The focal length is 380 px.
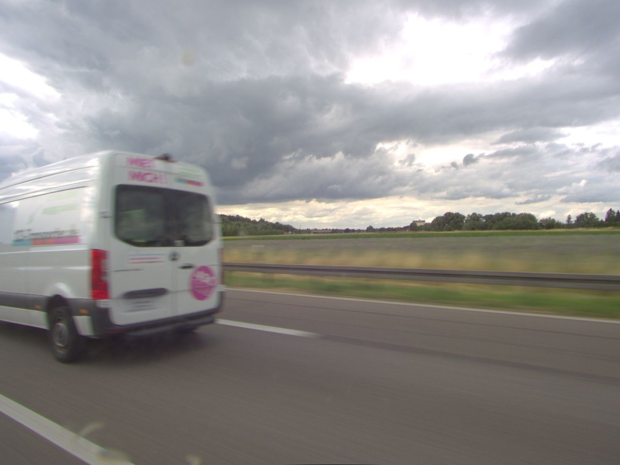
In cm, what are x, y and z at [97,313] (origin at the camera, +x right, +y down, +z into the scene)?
(-257, 95, 476)

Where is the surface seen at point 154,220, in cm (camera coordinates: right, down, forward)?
(-161, -12, 407)

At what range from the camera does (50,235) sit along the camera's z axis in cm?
528

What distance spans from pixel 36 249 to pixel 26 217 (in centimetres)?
67

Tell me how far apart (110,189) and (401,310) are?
591cm

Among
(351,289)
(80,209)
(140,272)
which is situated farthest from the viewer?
(351,289)

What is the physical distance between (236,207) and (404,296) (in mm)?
5589

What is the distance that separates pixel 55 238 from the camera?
5.12 metres

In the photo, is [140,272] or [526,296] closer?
[140,272]

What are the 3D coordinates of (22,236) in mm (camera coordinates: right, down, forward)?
(-4198, 54, 5819)

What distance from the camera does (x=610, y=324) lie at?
21.3ft

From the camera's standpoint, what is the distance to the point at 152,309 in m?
3.90

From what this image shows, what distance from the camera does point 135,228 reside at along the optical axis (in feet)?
13.7

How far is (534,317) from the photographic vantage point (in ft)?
23.4

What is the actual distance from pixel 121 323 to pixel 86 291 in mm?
806

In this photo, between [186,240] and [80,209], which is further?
[186,240]

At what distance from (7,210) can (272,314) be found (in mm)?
4755

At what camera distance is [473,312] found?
772cm

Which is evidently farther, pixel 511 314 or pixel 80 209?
pixel 511 314

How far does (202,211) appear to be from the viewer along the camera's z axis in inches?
246

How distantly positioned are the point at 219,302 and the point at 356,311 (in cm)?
408

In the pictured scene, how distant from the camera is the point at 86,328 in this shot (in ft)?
15.3

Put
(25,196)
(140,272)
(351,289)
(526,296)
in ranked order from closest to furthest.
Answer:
(140,272), (25,196), (526,296), (351,289)
